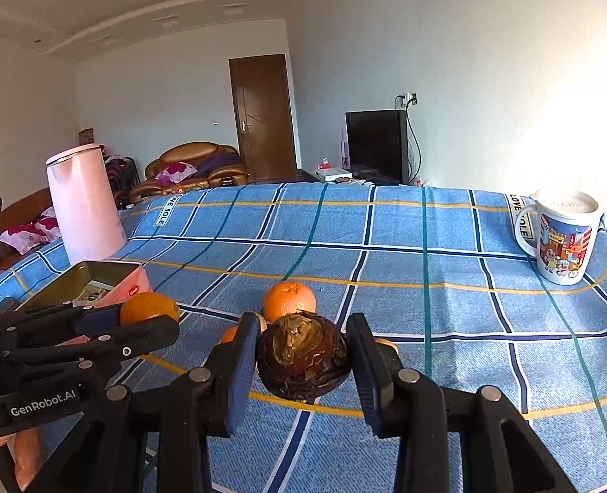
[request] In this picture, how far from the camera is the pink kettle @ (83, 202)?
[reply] ~15.3 in.
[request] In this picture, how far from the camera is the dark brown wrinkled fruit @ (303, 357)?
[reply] ~3.8 in.
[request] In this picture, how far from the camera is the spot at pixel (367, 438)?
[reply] ~5.5 in.
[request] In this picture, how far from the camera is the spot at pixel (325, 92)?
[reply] ~110.6 in.
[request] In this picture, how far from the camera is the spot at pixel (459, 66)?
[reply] ~40.1 in.
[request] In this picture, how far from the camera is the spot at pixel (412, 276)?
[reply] ~11.7 in.
